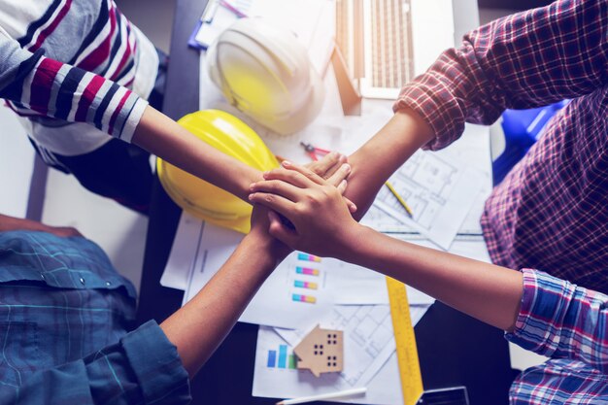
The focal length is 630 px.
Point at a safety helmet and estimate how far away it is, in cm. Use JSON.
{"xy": [208, 192], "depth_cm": 124.0}
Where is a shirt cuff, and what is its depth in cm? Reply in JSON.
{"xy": [434, 106], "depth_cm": 117.3}
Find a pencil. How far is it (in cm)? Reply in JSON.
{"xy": [400, 199], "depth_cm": 133.9}
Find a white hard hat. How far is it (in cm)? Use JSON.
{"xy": [266, 75], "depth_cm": 121.4}
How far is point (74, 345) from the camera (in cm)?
112.9
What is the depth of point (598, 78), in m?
1.069
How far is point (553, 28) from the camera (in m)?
1.066
